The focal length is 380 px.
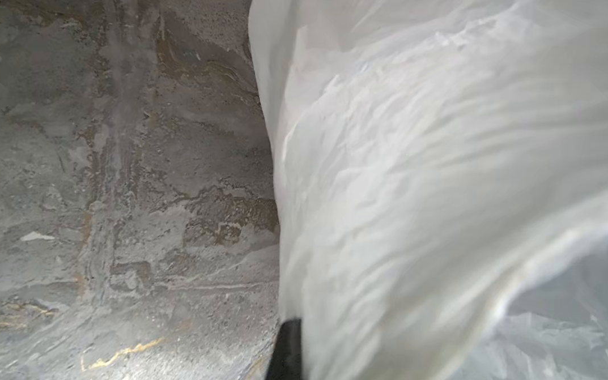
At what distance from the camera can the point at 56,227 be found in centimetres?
23.3

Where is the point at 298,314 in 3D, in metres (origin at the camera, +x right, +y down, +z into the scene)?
(-0.001, 0.026, 0.093)

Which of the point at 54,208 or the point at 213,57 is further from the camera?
the point at 213,57

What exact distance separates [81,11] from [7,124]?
82 mm

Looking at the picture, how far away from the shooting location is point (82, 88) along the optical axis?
0.791ft

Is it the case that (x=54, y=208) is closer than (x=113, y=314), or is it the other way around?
(x=54, y=208)

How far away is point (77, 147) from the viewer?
24.0 centimetres

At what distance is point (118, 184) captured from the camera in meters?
0.256

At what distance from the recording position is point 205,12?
0.304 metres

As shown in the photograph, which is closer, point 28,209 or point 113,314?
point 28,209

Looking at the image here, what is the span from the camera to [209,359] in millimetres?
301

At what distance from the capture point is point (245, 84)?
12.98 inches

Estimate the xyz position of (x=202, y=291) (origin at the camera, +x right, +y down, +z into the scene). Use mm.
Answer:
(-75, 68, 297)

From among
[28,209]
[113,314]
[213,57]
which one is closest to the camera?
[28,209]

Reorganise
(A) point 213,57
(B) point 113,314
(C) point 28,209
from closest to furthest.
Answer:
(C) point 28,209
(B) point 113,314
(A) point 213,57

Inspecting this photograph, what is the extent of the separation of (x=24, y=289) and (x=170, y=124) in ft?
0.413

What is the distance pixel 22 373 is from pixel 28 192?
0.296 ft

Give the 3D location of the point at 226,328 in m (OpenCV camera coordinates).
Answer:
(-0.059, 0.096, 0.312)

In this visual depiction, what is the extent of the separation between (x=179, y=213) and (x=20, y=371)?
0.115 m

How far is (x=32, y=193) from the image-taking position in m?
0.223

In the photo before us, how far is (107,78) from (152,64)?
3.4cm

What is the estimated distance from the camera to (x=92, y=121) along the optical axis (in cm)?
24.5

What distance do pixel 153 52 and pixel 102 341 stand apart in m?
0.183
